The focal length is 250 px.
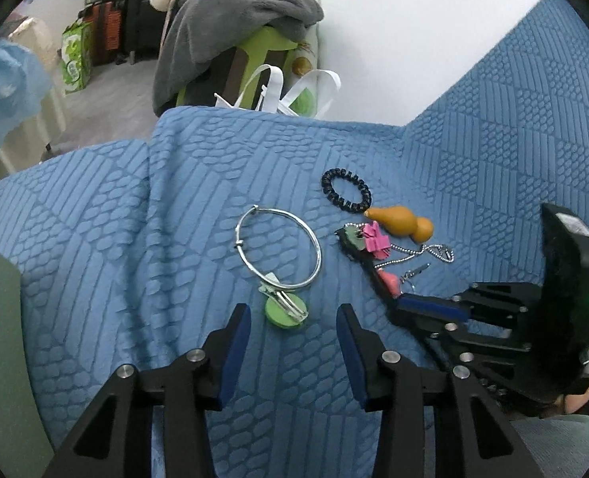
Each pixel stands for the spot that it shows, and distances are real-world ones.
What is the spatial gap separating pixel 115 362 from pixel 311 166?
0.22 meters

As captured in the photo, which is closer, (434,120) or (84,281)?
(84,281)

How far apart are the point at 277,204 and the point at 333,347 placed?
112 millimetres

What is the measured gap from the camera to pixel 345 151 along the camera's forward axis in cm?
26.6

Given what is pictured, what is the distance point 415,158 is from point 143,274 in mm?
353

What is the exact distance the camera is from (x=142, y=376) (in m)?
0.06

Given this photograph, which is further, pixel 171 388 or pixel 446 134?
pixel 446 134

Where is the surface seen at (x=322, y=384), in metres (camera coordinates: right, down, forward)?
(0.018, 0.090, 0.132)

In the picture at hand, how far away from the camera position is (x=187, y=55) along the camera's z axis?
43.2cm

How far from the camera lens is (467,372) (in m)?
0.06

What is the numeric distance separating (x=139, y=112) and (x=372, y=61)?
2.715 feet

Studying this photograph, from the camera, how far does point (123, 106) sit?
704 mm

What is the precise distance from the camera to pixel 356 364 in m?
0.08

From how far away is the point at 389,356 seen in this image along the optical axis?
0.07 metres

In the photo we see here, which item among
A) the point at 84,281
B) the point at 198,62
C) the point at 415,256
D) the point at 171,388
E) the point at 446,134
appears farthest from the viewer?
the point at 198,62

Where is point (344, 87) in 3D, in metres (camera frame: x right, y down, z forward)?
(0.139, -0.422, 0.577)

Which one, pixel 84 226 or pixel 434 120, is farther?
pixel 434 120

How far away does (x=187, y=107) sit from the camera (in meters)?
0.20

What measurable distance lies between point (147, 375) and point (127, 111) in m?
1.04

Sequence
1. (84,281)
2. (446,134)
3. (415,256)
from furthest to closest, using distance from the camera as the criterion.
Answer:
(446,134) > (415,256) > (84,281)

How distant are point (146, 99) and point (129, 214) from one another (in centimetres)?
98.5

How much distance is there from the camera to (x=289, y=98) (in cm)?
49.5

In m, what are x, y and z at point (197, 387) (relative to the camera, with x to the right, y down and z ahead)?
(-0.031, 0.047, 0.063)
